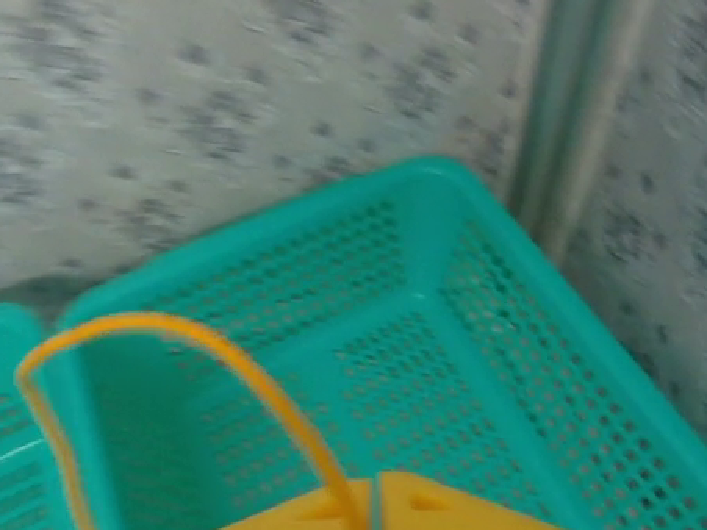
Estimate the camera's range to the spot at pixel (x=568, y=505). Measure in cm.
35.6 centimeters
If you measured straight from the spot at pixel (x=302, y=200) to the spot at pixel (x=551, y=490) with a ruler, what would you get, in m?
0.232 meters
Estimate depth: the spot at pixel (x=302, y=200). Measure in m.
0.377 meters
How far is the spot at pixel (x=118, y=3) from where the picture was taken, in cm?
27.3 centimeters
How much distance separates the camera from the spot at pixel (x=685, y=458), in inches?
10.6 inches
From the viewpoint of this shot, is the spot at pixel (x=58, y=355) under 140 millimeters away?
no
